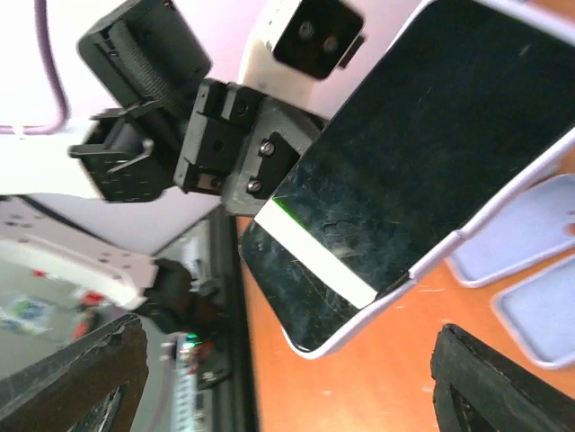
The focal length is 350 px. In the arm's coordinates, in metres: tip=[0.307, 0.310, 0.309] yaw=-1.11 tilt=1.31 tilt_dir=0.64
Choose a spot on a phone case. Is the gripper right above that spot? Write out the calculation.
Phone case: pixel (527, 233)
Where the gripper would land: below the image
Offset right in the image ≈ 0.101 m
Offset up in the image ≈ 0.196 m
Image right, in the arm's axes = (cos(yaw), sin(yaw)) = (cos(-1.11), sin(-1.11)) = (0.445, -0.896)
Image up, in the arm's axes = (-sin(yaw), cos(yaw)) = (0.896, 0.445)
Move = offset right · image right + offset up · image up = 0.101 · (0.445, -0.896) + 0.196 · (0.896, 0.445) = (0.221, -0.003) m
New position = tip + move = (0.307, 0.310) + (0.221, -0.003) = (0.528, 0.307) m
Distance to move = √(0.221² + (-0.003)²) = 0.221 m
Lined up (within 0.02 m)? 0.221 ≥ 0.02, so no
